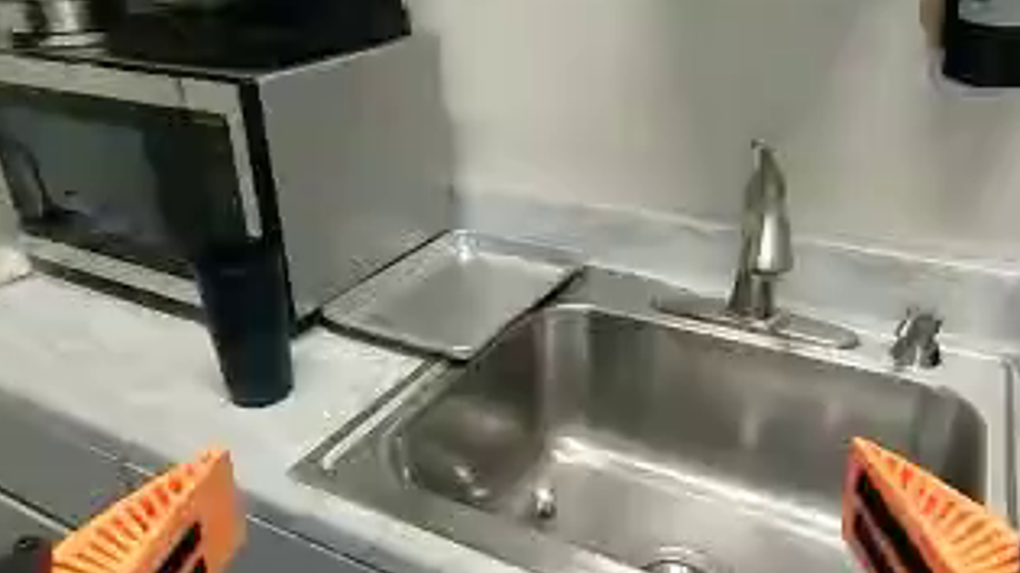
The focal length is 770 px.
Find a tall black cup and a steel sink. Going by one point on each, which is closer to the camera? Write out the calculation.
Tall black cup: at (250, 322), depth ~ 79.1 cm
Steel sink: at (684, 425), depth ~ 101.4 cm
Comparison: 79.1 < 101.4
Closer to the camera: tall black cup
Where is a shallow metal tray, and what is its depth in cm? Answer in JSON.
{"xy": [448, 292], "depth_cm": 107.8}
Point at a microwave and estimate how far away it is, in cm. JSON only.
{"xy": [134, 166], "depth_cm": 92.2}
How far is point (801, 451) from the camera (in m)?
0.944
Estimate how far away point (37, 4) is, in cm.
97.0
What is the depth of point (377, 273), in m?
1.066
